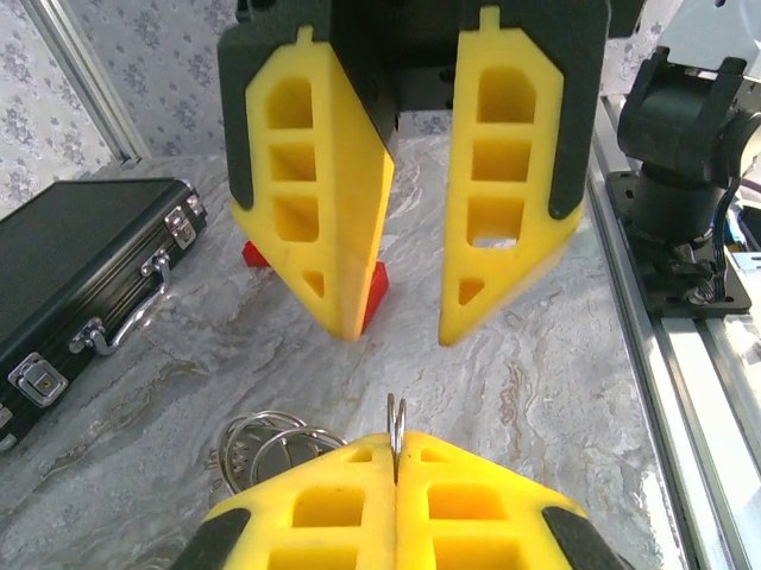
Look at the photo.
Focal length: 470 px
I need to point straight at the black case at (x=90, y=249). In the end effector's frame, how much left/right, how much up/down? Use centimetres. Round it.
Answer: left 27 and down 8
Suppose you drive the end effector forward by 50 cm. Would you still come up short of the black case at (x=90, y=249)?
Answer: No.
